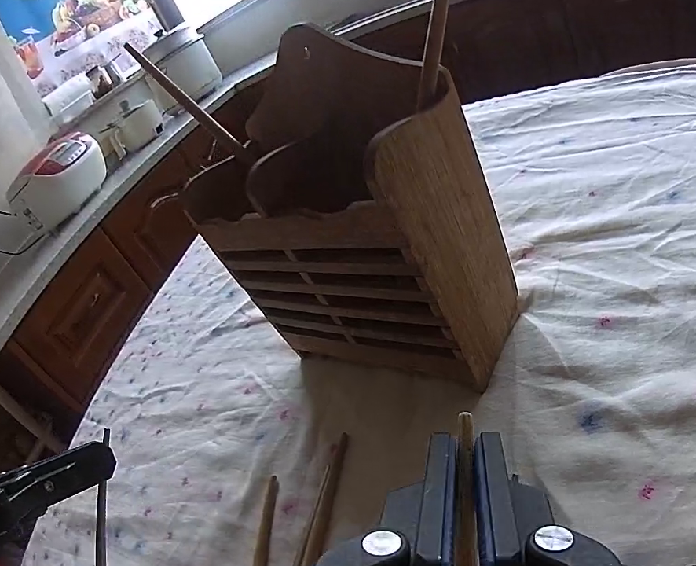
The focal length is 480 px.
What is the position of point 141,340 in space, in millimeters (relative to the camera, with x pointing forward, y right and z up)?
(484, -224, -56)

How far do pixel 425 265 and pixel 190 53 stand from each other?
5.768 ft

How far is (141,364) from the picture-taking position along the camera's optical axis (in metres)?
0.443

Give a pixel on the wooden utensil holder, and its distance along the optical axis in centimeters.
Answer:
(371, 262), 20.4 centimeters

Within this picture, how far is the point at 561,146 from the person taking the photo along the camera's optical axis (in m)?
0.371

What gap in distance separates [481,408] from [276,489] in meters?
0.121

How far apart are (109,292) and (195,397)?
0.883m

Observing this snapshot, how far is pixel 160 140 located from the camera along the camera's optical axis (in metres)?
1.355

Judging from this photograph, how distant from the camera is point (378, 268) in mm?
202

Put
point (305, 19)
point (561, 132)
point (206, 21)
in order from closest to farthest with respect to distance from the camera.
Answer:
point (561, 132) < point (305, 19) < point (206, 21)

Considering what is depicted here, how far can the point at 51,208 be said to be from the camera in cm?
118.2

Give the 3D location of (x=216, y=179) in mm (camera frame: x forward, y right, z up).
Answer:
(268, -77, 59)

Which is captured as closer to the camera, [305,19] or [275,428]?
[275,428]

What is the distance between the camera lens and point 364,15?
1.657 m

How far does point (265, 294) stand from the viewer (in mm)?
285

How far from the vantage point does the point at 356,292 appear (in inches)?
8.93

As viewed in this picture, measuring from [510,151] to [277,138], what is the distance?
0.226 meters

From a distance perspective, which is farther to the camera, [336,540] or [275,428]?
[275,428]
